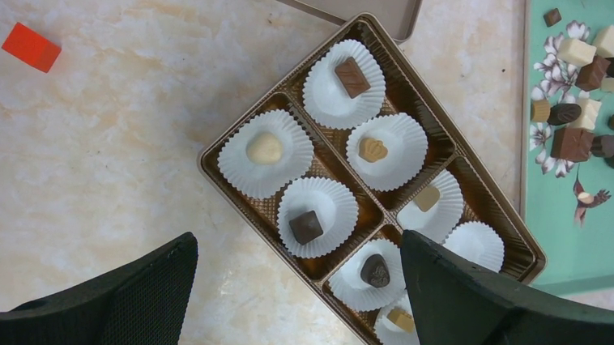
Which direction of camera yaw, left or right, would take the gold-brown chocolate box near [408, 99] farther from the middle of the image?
left
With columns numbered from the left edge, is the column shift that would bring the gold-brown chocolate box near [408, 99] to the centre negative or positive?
negative
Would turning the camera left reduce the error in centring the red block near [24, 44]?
yes
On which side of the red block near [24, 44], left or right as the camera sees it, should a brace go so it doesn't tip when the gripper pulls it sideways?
right
